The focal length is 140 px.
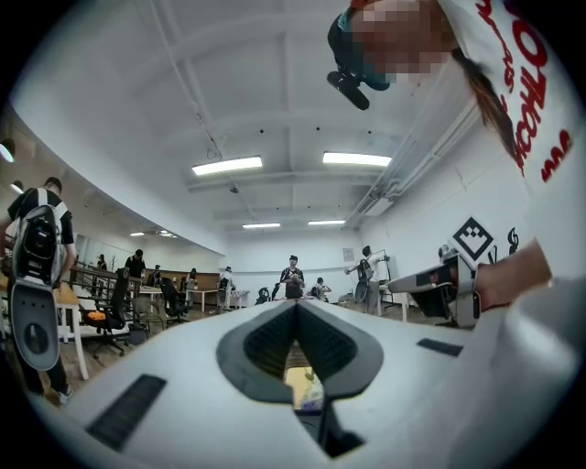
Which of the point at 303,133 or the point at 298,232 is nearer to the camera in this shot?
the point at 303,133

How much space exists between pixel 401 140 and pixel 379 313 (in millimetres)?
4122

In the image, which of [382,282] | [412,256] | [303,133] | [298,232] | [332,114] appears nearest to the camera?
[332,114]

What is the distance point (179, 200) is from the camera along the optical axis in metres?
2.783

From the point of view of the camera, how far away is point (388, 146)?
245.2 cm

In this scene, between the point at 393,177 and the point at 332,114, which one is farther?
the point at 393,177

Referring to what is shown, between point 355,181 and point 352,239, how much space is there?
9.900ft

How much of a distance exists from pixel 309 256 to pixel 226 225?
11.460 ft

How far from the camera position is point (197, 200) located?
3531mm

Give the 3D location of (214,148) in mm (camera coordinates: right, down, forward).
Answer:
(-1206, -1297, 1747)

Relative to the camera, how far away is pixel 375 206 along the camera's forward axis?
3.526 meters

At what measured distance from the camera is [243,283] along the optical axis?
499.6cm

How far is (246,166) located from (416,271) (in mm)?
4301

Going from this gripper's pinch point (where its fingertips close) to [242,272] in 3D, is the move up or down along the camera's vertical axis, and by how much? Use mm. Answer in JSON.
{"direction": "down", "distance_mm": 1467}

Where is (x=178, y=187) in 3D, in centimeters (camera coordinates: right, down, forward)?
(-284.4, -113.9, 272.0)

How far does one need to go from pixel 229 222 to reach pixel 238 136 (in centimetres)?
305.4

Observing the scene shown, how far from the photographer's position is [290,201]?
4.238 meters

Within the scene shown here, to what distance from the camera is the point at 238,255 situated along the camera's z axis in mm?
5224

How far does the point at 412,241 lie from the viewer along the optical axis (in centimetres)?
283.4

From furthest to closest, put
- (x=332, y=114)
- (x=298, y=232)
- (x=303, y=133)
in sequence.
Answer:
(x=298, y=232) → (x=303, y=133) → (x=332, y=114)

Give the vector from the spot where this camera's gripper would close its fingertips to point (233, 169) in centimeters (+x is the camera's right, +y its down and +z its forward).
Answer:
(-97.0, -108.0, 186.3)

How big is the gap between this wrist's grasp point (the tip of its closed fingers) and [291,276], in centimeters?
263.9

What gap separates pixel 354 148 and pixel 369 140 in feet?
1.197

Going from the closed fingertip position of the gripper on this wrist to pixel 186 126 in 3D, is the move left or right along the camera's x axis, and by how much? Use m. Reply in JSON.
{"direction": "left", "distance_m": 1.964}

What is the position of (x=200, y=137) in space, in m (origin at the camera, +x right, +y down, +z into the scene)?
(-1.775, -1.837, 2.034)

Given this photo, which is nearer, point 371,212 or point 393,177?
point 393,177

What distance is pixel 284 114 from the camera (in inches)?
74.95
